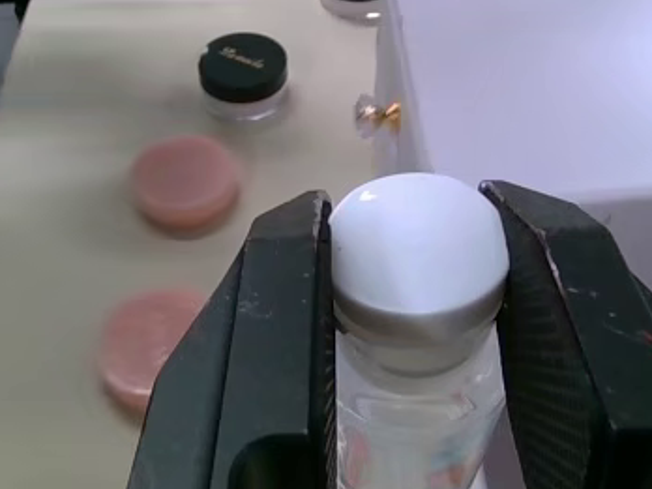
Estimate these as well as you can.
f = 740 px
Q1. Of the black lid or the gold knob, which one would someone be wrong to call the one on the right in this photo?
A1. the black lid

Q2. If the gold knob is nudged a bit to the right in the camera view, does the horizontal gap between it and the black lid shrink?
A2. no

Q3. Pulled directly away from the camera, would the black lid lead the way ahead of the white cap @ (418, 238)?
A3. yes

